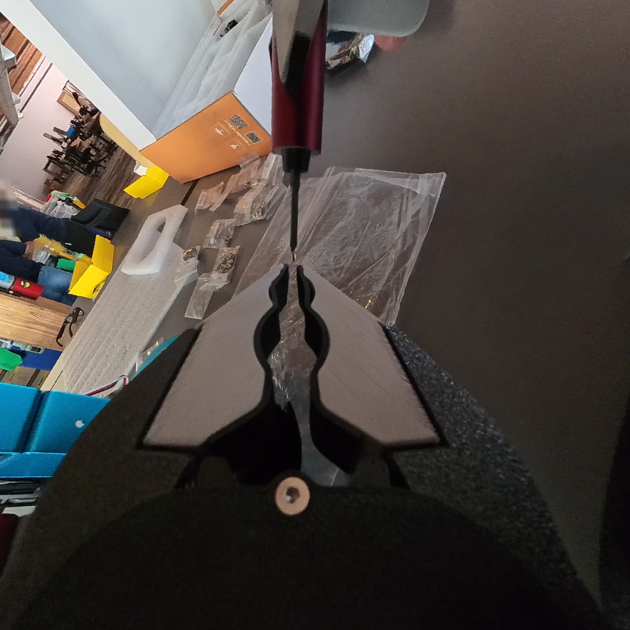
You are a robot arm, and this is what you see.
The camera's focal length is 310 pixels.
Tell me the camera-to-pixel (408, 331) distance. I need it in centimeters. 19.8 cm.
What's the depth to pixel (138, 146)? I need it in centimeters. 47.0 cm.
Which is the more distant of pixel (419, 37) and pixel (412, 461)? Pixel (419, 37).
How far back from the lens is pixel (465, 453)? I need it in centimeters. 6.6 cm.
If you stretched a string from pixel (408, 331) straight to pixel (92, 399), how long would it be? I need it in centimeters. 17.5 cm.
